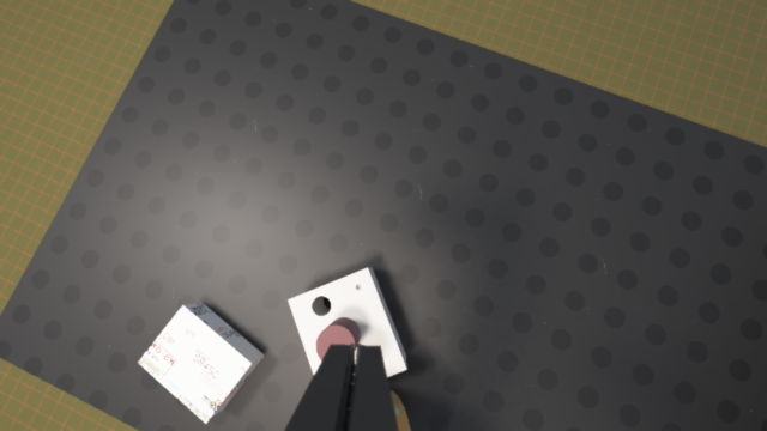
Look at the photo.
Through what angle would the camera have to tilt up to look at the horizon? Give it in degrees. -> approx. 81°
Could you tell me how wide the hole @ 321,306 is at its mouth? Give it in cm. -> approx. 3 cm
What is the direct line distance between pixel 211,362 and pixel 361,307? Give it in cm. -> approx. 22 cm
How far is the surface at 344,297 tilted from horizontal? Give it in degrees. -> approx. 0°
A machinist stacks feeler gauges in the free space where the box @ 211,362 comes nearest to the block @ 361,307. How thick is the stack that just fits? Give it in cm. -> approx. 8 cm
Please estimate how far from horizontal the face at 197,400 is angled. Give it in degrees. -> approx. 0°
